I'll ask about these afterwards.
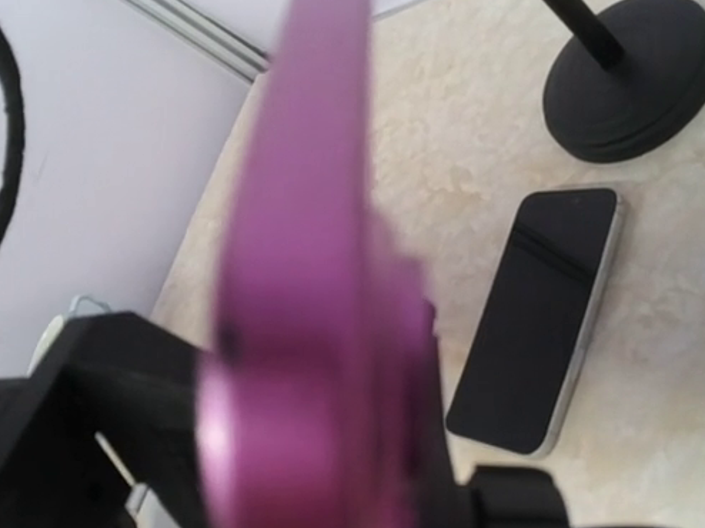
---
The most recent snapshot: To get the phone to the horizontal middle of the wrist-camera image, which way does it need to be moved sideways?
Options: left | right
left
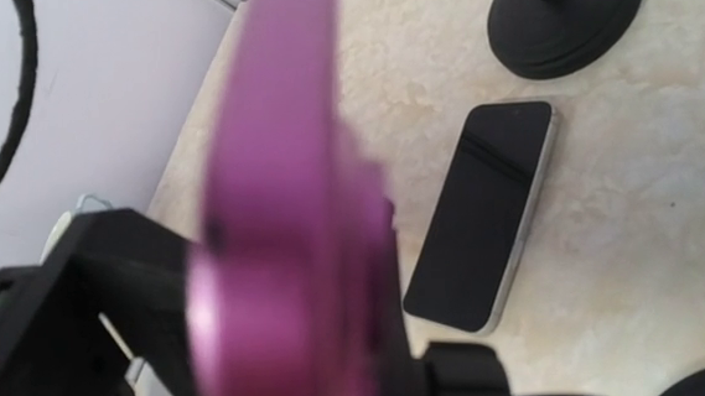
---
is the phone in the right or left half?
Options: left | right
right
